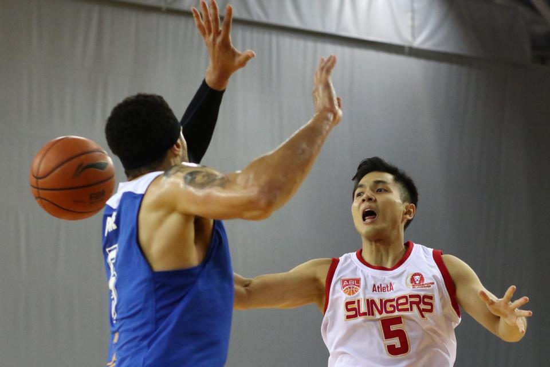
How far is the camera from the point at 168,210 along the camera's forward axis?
4.45 metres

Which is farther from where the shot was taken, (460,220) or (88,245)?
(460,220)

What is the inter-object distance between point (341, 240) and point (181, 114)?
248cm

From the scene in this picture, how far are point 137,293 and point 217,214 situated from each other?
23.0 inches

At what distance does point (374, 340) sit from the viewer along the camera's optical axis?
7484 mm

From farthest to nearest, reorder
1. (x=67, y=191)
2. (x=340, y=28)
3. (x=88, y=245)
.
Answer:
(x=340, y=28) → (x=88, y=245) → (x=67, y=191)

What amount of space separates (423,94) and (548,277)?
2761 millimetres

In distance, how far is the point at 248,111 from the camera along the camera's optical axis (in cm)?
1464

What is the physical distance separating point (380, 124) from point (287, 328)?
9.87 ft

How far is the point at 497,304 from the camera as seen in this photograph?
21.6 feet

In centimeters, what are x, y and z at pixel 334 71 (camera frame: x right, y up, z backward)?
(67, 126, -1573)

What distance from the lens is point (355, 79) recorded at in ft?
52.4

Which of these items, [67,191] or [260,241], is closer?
[67,191]

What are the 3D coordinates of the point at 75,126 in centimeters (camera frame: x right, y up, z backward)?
(-188, 54, -1309)

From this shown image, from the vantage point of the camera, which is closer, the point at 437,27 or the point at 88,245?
the point at 88,245

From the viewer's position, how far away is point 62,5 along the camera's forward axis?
13414 millimetres

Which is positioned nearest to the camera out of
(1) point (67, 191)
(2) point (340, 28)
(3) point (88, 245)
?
(1) point (67, 191)

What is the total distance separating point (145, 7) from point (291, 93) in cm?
200

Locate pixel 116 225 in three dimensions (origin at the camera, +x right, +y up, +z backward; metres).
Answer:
(-0.56, -0.15, -4.89)

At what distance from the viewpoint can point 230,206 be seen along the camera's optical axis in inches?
160

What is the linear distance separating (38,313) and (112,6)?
331cm

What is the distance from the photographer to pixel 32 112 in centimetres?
1287

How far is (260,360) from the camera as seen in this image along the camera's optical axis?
45.2 feet
